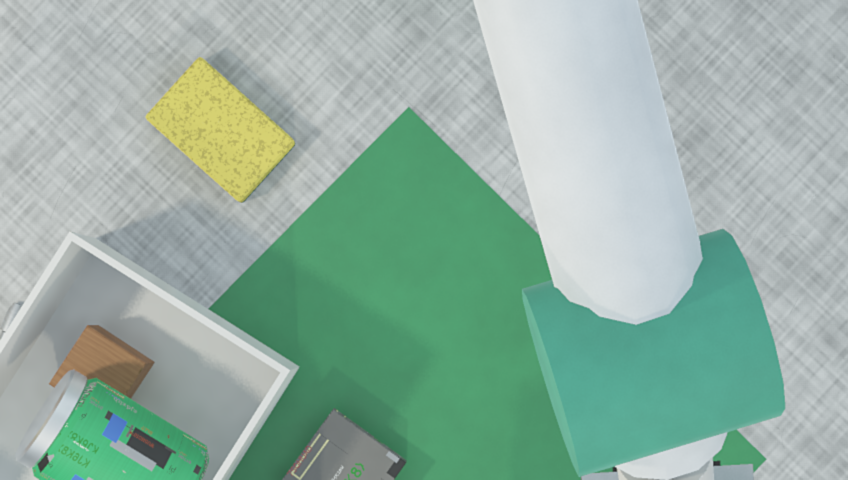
The jar located at column 106, row 438 from the surface at column 591, row 192, distance?
2.0 feet
In this picture, how far from the camera is the surface at column 77, row 264?
5.4 feet
Let me check the distance from the cube located at column 106, row 361 to the sponge located at column 220, row 130.
0.7 feet
How far is the jar located at column 106, row 438 from where the picture was taken?
5.0 feet
What's the range from the camera to the sponge located at column 220, row 130?
5.4 feet
At what distance from the camera does the cube located at column 106, row 361 appear?
5.3 feet
how far past the surface at column 591, row 192 is the surface at column 101, row 177, depth-wise
2.1 feet
